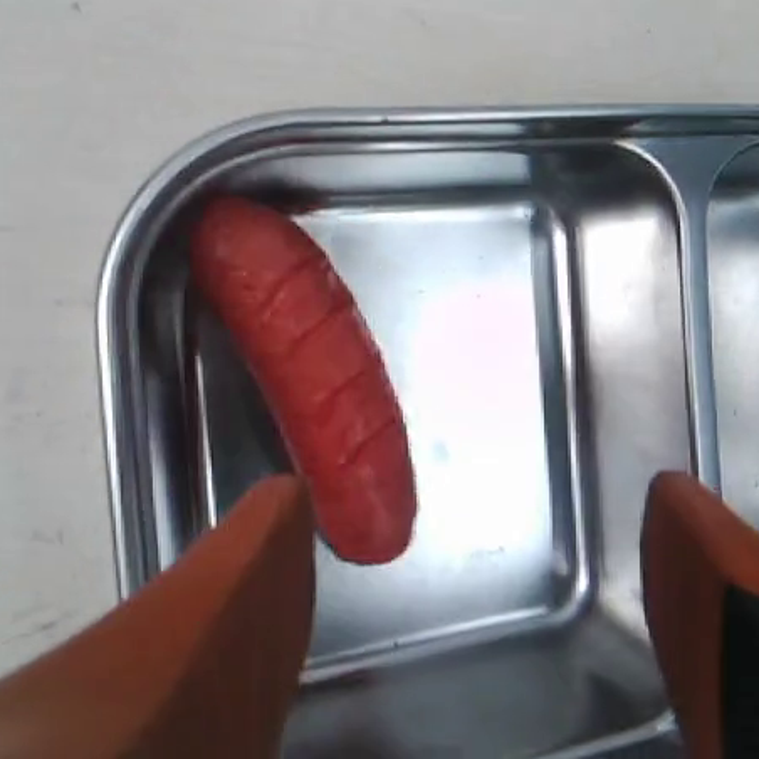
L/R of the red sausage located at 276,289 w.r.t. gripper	left
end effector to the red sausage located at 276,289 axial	7.1 cm
